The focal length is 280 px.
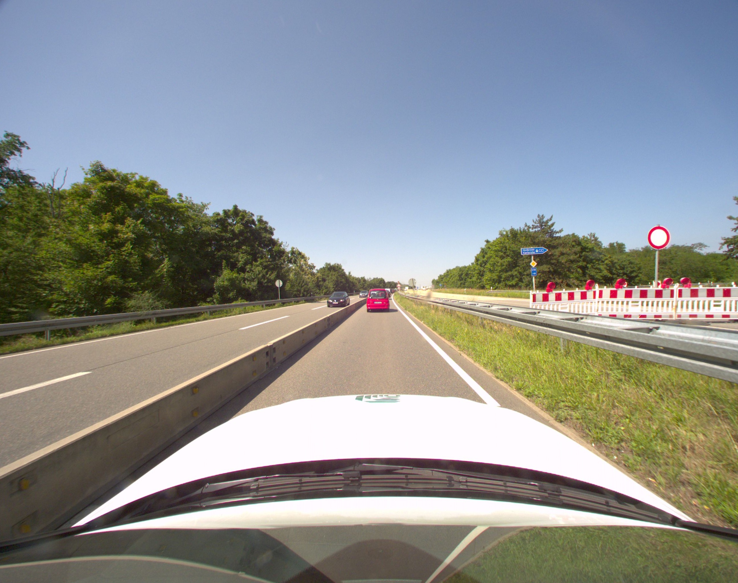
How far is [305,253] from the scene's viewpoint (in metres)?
51.4

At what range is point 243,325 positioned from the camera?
12.8 meters

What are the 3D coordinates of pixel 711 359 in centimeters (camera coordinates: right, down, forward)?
(305, 62, 250)

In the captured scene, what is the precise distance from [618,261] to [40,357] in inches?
2792

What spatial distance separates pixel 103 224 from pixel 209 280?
14501 mm

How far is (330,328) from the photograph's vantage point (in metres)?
11.4

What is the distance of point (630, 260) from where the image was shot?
56555mm

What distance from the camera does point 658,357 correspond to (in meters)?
2.90

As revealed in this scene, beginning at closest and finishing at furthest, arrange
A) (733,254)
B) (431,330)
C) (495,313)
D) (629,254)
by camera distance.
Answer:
(495,313), (431,330), (733,254), (629,254)

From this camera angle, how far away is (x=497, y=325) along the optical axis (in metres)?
7.92

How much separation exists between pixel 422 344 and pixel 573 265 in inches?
1724

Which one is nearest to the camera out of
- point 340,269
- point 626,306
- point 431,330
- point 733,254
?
point 431,330

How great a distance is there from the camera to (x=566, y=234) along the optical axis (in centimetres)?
4713

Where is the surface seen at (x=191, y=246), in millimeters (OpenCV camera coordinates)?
(-23003, -5421, 34758)

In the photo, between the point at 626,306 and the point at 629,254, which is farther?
the point at 629,254

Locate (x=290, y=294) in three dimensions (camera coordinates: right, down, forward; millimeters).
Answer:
(-12503, 648, 41205)

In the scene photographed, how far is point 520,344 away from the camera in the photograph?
5213mm

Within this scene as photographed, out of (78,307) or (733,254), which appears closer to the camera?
(78,307)

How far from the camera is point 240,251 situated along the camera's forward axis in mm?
32646

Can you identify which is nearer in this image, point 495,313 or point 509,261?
point 495,313

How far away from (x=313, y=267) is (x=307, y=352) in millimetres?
57072

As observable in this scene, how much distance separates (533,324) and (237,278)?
2851cm

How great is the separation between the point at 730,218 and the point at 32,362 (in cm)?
5075
